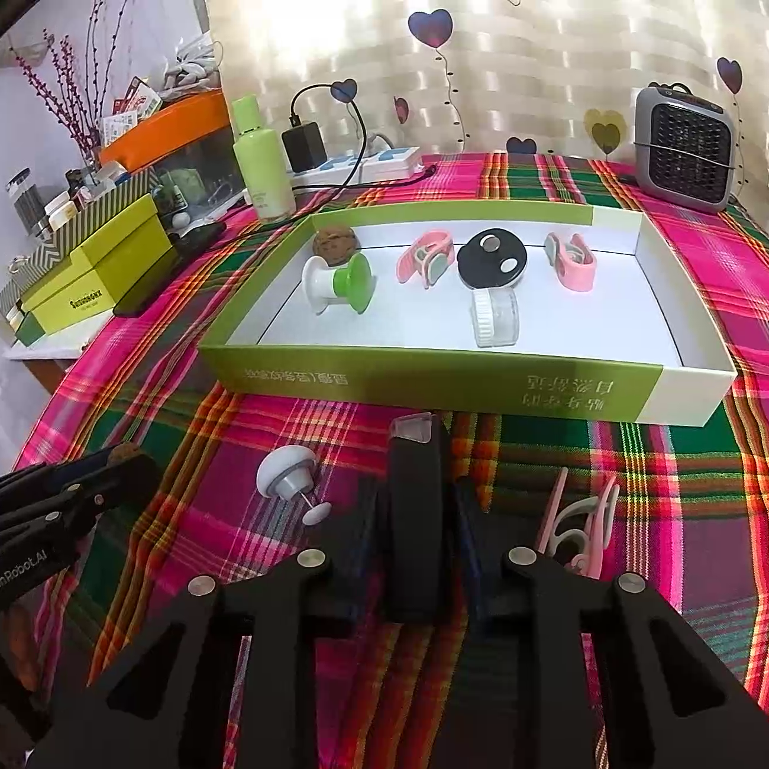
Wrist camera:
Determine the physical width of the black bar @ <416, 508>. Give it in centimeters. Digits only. 1.8
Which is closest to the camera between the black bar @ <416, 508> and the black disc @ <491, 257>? black bar
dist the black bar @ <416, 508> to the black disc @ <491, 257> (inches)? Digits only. 6.0
